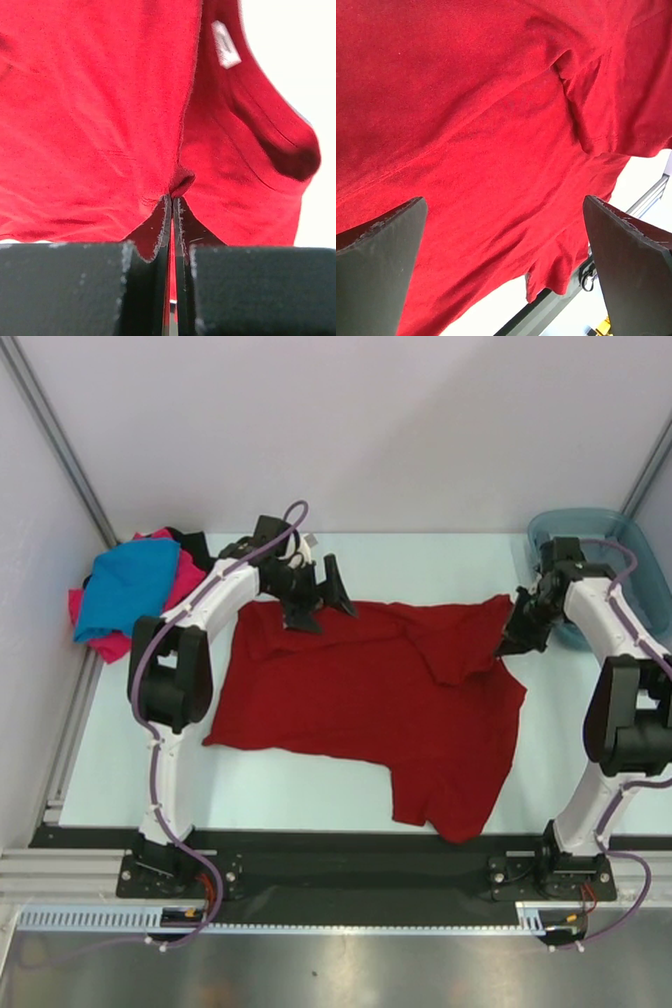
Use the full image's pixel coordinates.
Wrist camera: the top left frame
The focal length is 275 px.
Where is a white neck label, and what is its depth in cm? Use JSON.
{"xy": [225, 44], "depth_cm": 17.7}
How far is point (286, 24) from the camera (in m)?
0.170
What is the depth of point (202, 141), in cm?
23.8
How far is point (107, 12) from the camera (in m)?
0.198
